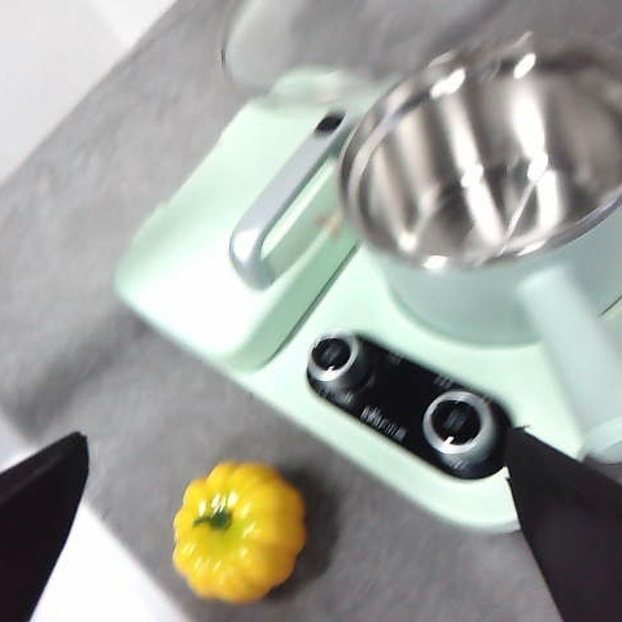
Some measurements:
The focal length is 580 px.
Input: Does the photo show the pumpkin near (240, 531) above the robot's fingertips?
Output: No
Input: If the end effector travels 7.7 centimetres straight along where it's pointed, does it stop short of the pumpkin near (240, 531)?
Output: Yes
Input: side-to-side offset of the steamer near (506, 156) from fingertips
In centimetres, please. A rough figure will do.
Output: 11 centimetres right
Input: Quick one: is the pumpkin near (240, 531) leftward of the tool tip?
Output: Yes
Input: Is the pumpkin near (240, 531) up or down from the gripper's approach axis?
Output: Down
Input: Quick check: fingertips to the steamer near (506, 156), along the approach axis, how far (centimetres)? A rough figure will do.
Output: Approx. 22 centimetres
